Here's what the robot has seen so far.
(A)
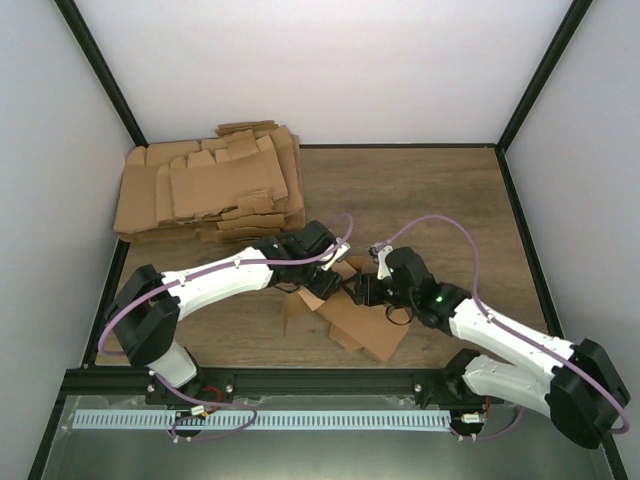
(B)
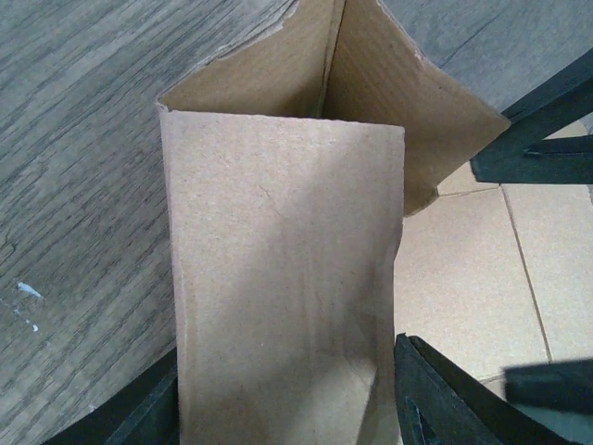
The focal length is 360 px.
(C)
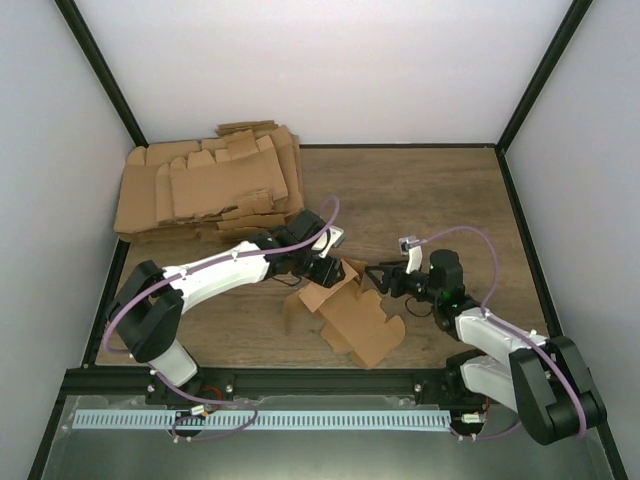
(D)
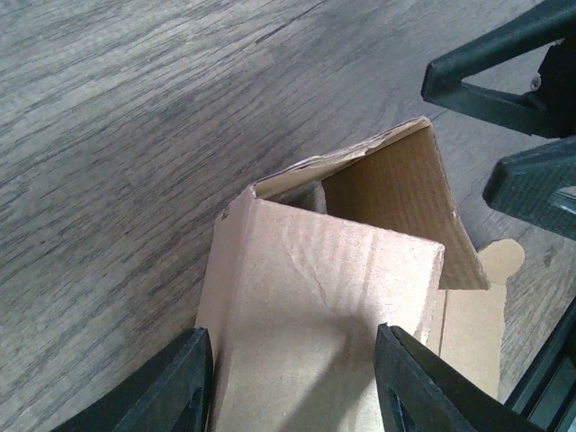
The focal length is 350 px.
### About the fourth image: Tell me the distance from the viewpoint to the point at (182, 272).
The point at (182, 272) sits about 0.180 m away.

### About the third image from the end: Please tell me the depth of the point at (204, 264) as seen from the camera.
0.074 m.

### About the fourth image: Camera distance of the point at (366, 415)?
About 0.096 m.

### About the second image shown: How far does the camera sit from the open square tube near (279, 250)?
I'd estimate 0.079 m.

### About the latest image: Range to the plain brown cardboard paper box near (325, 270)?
Approximately 0.091 m.

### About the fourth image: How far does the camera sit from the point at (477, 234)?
It's roughly 0.257 m from the lens.

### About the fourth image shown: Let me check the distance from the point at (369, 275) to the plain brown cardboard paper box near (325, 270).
Best guess: 0.013 m.

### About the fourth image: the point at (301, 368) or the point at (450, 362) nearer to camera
The point at (301, 368) is closer.

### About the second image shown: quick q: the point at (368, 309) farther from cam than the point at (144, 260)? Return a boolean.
False

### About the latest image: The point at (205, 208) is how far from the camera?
It's roughly 0.186 m from the lens.

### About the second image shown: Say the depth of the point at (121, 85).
I'd say 0.175 m.

